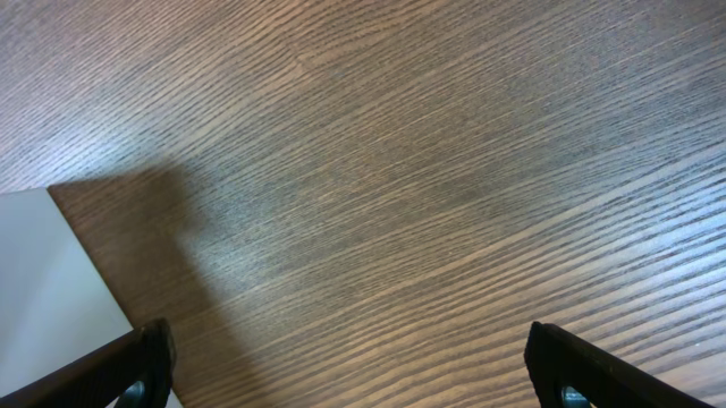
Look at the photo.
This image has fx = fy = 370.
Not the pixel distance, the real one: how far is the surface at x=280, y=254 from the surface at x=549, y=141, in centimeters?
About 15.4 cm
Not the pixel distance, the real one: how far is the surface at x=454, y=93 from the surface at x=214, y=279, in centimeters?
About 17.1 cm
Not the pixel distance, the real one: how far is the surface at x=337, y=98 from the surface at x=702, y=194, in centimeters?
About 18.5 cm
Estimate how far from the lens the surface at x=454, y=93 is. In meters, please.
About 0.181 m
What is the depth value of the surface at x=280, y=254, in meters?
About 0.211 m
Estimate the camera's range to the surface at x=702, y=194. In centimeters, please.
About 17.6 cm
